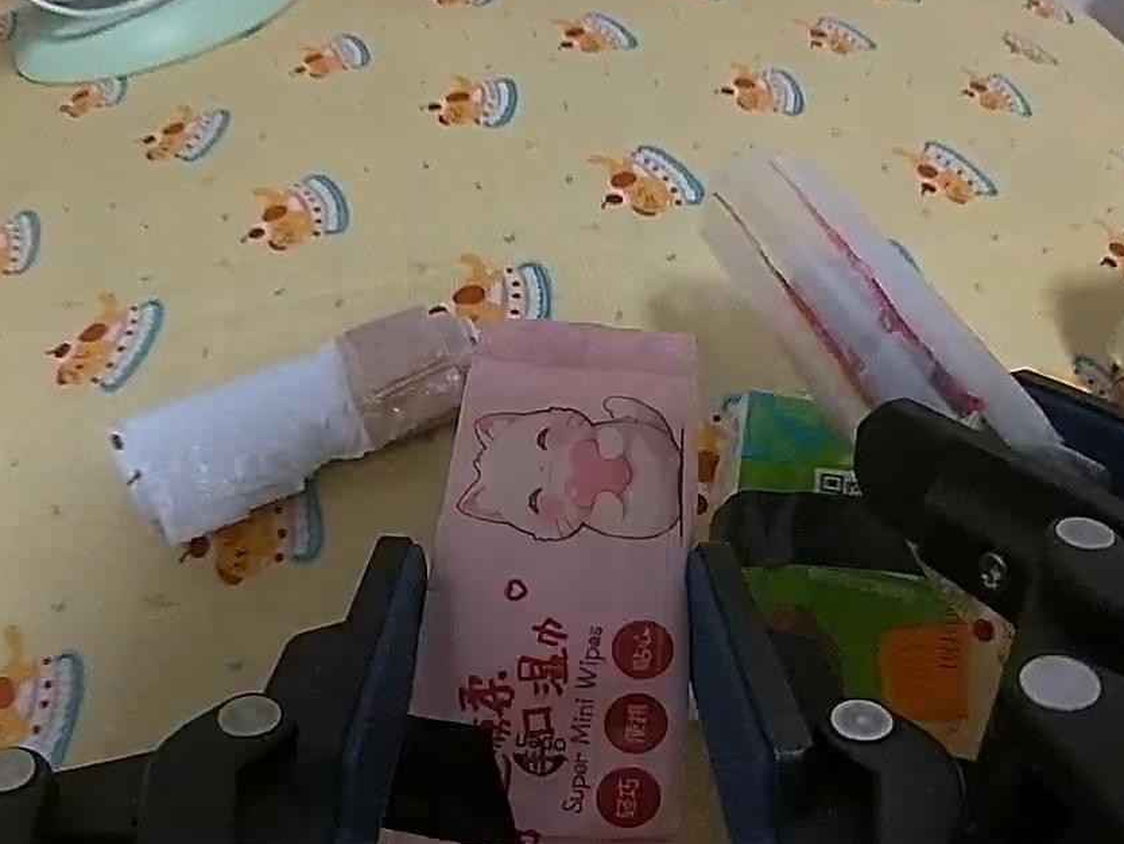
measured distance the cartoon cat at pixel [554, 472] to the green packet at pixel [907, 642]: 7.6 cm
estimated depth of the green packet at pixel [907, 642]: 13.8 cm
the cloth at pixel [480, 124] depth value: 30.1 cm
